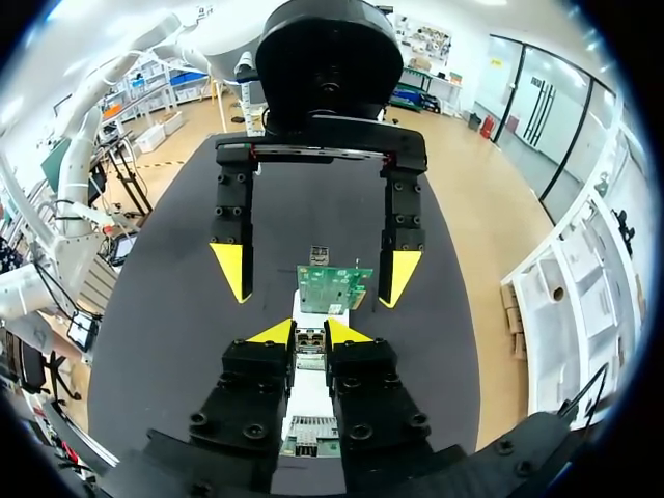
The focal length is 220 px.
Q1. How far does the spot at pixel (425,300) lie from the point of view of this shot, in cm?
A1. Around 31.6 centimeters

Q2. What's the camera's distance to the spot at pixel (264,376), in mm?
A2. Around 70 millimeters

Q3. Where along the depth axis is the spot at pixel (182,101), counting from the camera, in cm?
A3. Around 331.7 centimeters

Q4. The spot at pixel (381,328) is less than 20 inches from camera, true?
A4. Yes

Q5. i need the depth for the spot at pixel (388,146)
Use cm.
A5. Around 12.0 centimeters

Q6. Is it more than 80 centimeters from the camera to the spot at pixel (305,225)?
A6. No

